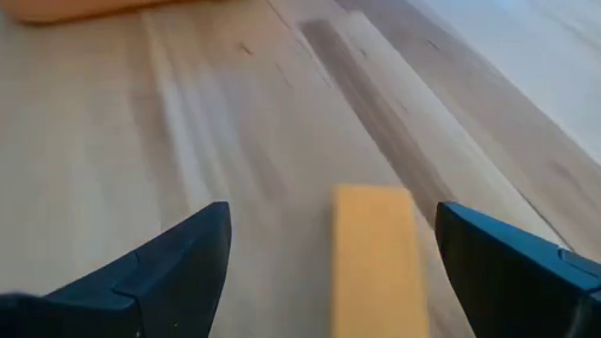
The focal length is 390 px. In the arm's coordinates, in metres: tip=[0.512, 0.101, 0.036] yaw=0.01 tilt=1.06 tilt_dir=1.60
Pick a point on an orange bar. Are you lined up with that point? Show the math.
Orange bar: at (376, 275)
Spot straight below the gripper: (336, 258)
Offset right in the image ≈ 0.012 m
Offset up in the image ≈ -0.006 m
Image right, in the arm's axes = (cos(yaw), sin(yaw)) = (cos(0.01), sin(0.01)) = (1.000, 0.010)
Image up, in the arm's axes = (-sin(yaw), cos(yaw)) = (-0.010, 1.000)
Move = offset right × image right + offset up × image up = 0.012 × (1.000, 0.010) + (-0.006) × (-0.010, 1.000) = (0.012, -0.006) m
Goal = tip + move = (0.512, 0.101) + (0.012, -0.006) = (0.524, 0.095) m
Length of the move = √(0.012² + (-0.006)²) = 0.013 m
Lined up (within 0.02 m)? 0.013 < 0.02, so yes
